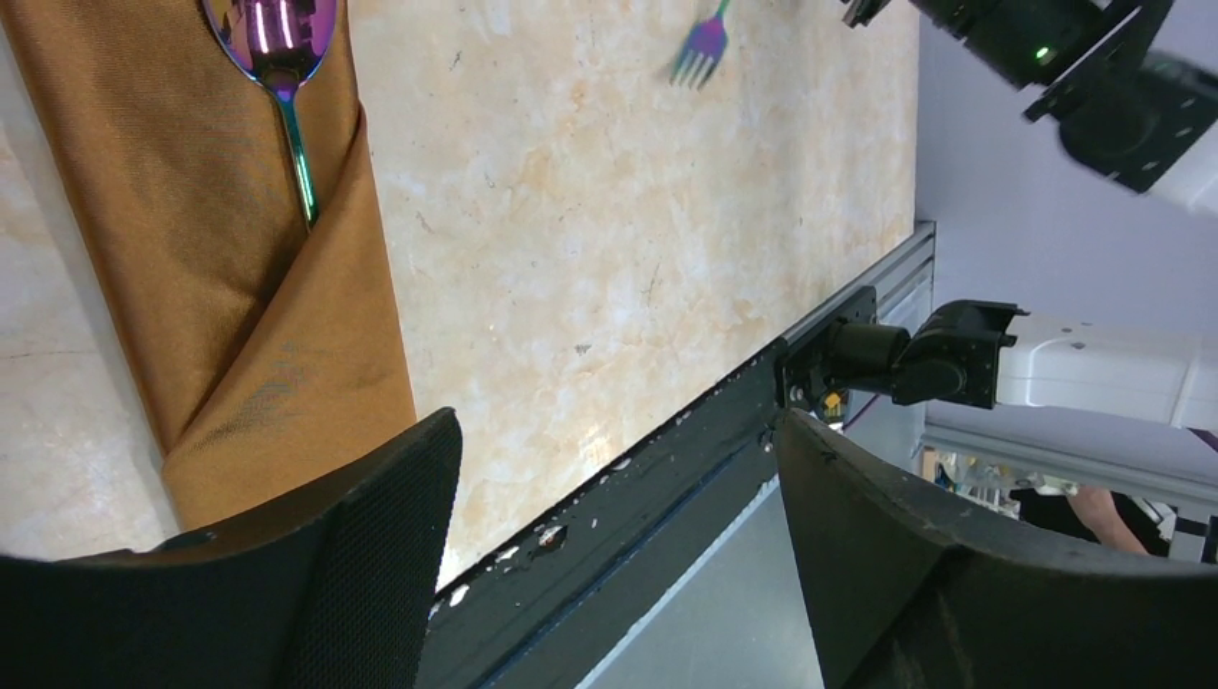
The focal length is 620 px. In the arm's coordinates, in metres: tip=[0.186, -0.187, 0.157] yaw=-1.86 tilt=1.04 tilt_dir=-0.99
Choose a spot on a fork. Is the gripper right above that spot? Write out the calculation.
Fork: pixel (700, 58)
Going straight down, the gripper lands at: (366, 360)
Error right in the picture ≈ 0.226 m
Error up in the picture ≈ 0.160 m
Picture right, in the arm's axes = (cos(yaw), sin(yaw)) = (cos(-1.86), sin(-1.86)) = (-0.285, -0.958)
Picture up, in the arm's axes = (-sin(yaw), cos(yaw)) = (0.958, -0.285)
Move = error right × picture right + error up × picture up = 0.226 × (-0.285, -0.958) + 0.160 × (0.958, -0.285) = (0.089, -0.262) m
Goal = tip + move = (0.186, -0.187) + (0.089, -0.262) = (0.275, -0.449) m
Length of the move = √(0.089² + (-0.262)²) = 0.277 m
Lined up (within 0.02 m)? 0.277 ≥ 0.02, so no
